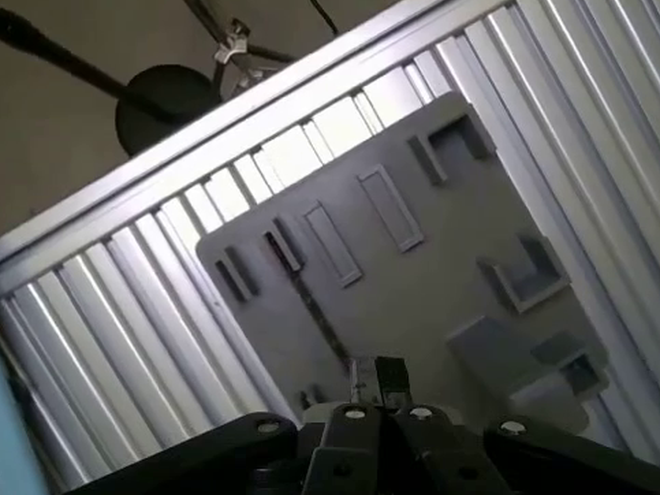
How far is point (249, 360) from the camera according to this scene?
377 millimetres

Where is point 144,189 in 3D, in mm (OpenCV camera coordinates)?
(-127, -40, 369)

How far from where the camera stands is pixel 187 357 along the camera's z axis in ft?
1.237

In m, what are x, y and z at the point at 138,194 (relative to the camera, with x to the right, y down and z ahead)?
(-0.131, -0.036, 0.368)

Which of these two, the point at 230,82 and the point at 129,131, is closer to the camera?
the point at 230,82

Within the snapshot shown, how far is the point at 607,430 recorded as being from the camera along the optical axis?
1.239 ft

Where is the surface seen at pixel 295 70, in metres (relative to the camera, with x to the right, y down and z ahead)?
(-0.023, -0.119, 0.359)

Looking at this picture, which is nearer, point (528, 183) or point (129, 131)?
point (528, 183)

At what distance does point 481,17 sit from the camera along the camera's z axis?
35.7 centimetres

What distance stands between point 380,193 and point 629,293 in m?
0.186

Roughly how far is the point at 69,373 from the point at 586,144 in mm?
392

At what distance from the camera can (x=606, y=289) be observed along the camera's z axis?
0.369 meters

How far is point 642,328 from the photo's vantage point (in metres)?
0.370

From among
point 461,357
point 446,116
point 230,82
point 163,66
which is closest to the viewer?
point 446,116

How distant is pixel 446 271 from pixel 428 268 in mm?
12

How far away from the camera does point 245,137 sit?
36.4cm

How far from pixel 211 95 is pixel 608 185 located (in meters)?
0.911

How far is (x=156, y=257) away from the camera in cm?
37.2

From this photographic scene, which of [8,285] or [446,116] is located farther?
[8,285]

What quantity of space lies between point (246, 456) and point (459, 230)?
0.920 feet

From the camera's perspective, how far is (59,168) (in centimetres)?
113.8

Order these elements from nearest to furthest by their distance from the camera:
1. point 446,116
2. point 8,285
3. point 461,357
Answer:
point 446,116, point 461,357, point 8,285

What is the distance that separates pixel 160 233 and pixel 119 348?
8.6 cm
